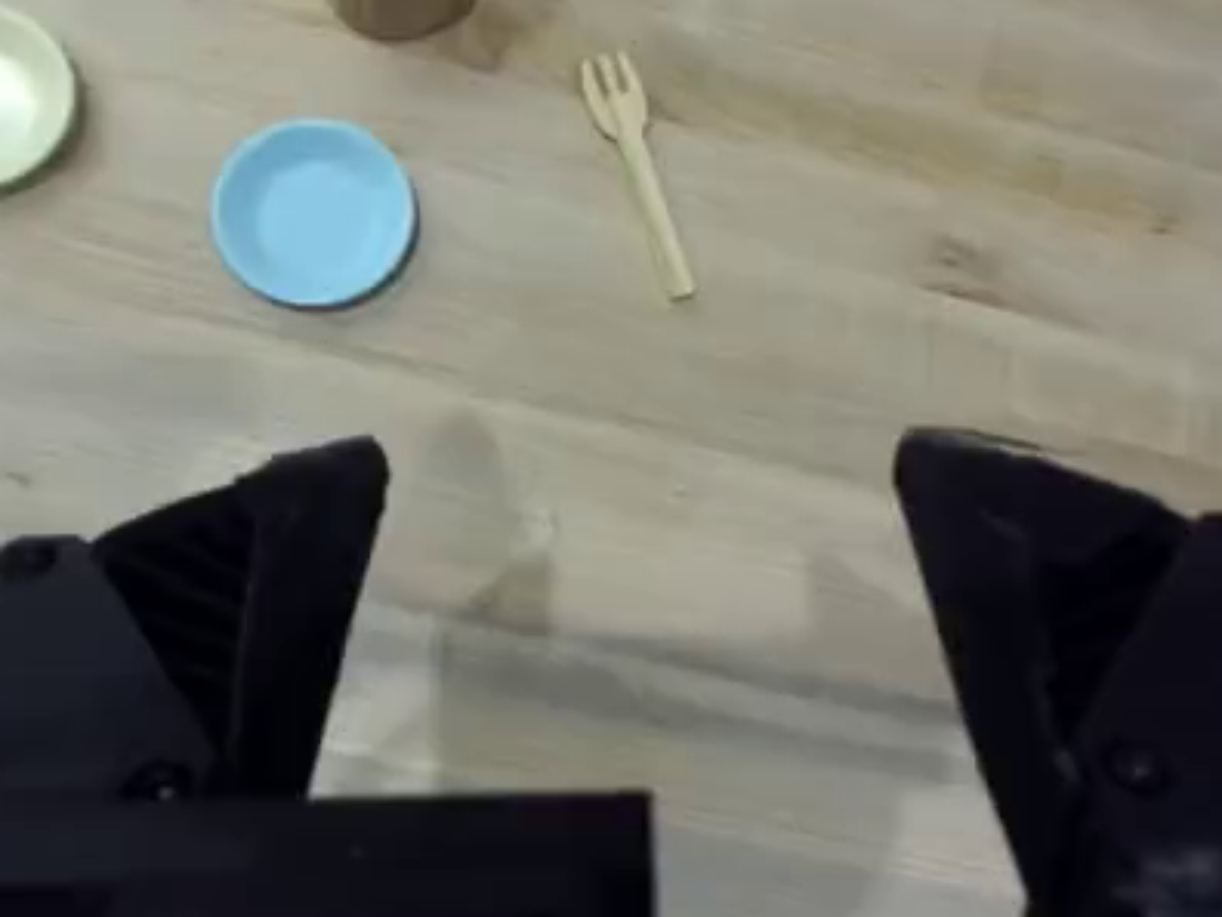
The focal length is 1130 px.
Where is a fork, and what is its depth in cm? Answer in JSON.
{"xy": [612, 87], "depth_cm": 48.5}
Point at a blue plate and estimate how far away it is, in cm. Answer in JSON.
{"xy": [313, 192], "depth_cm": 45.8}
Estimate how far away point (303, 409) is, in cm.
44.4
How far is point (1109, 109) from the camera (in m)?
0.52
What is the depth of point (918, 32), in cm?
51.7
